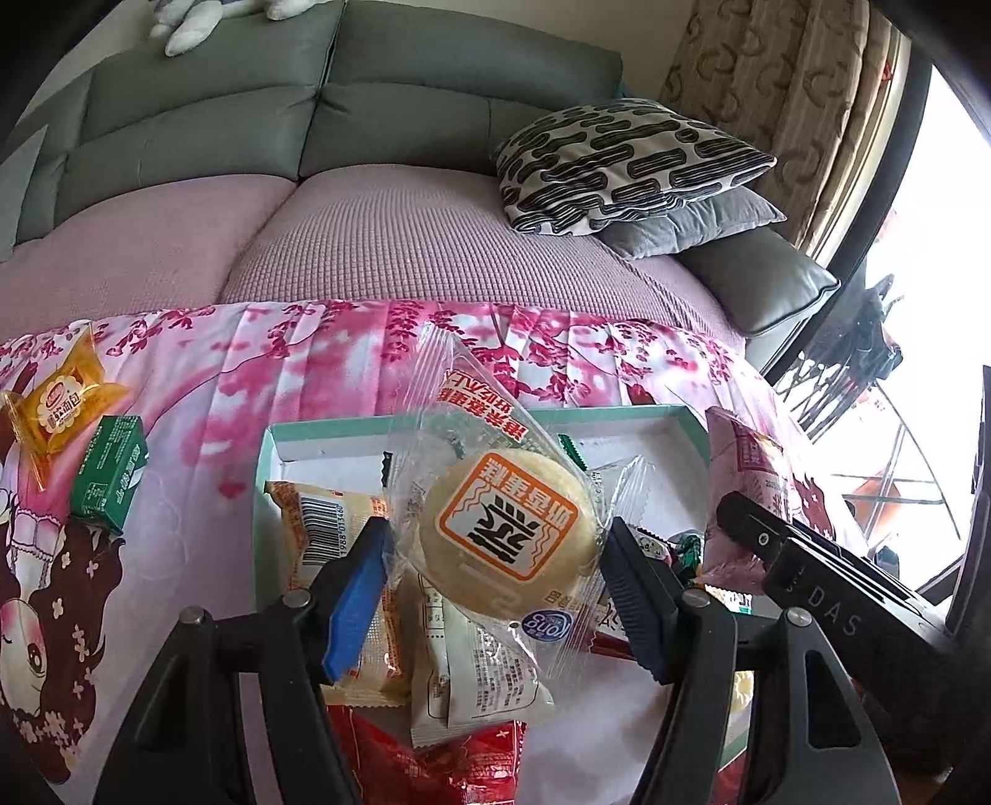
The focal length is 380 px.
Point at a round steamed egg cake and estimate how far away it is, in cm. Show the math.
Location: (507, 524)
Endpoints: (419, 534), (596, 534)
Size in pixels = 596 - 419 = 177 px
Real size ≈ 4.9 cm
Distance = focal length · real size / size in pixels = 380 · 4.9 / 177 = 10.5 cm
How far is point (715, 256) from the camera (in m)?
0.554
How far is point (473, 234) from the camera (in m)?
0.425
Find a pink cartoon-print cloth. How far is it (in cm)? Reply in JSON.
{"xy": [208, 406], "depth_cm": 19.6}
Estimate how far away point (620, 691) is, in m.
0.152
